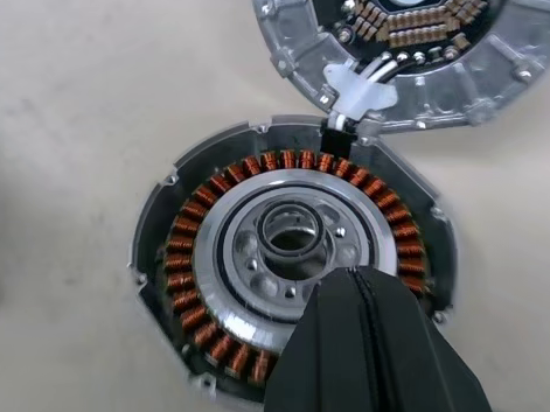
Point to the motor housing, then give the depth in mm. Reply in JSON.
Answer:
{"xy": [293, 271], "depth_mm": 136}

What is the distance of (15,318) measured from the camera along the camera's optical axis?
0.491ft

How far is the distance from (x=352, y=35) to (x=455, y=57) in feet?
0.10

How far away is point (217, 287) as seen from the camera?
13.4cm

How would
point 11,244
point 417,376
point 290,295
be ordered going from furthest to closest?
point 11,244, point 290,295, point 417,376

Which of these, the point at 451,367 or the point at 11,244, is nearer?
the point at 451,367

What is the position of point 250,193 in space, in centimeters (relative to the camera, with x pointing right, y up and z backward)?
(-0.8, 0.4, -14.8)

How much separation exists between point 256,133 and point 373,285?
8.5 centimetres

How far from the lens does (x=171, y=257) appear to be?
0.14 metres

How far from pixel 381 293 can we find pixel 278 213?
0.228 feet

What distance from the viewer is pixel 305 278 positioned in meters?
0.13

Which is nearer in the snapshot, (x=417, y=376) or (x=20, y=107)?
(x=417, y=376)

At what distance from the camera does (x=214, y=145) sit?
15.0 centimetres

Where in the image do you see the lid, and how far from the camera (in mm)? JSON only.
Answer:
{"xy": [420, 32], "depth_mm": 137}

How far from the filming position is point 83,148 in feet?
0.60

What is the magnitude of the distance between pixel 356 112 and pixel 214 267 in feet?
0.22

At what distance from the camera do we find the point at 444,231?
5.41 inches

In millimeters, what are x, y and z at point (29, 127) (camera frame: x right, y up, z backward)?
(-97, 31, -189)

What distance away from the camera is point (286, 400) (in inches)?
2.42
